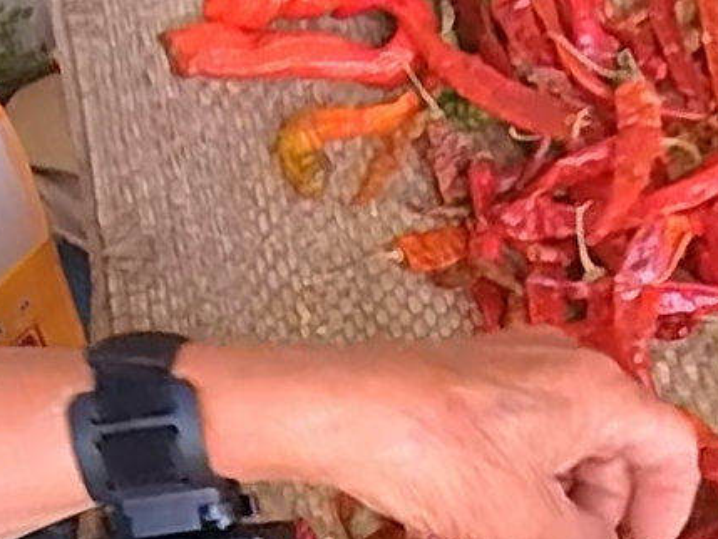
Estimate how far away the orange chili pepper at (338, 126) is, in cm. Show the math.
Edges: (290, 186), (415, 92)
True size ≈ 7.3 cm
Apparent size = √((415 − 290)² + (186 − 92)²) = 156 px
Focal length ≈ 1040 px
Depth = focal length × true size / apparent size = 1040 × 7.3 / 156 = 48.7 cm
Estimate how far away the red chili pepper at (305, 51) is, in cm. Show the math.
Edges: (164, 48), (413, 62)
True size ≈ 11.8 cm
Apparent size = √((413 − 164)² + (62 − 48)²) = 249 px
Depth = focal length × true size / apparent size = 1040 × 11.8 / 249 = 49.3 cm
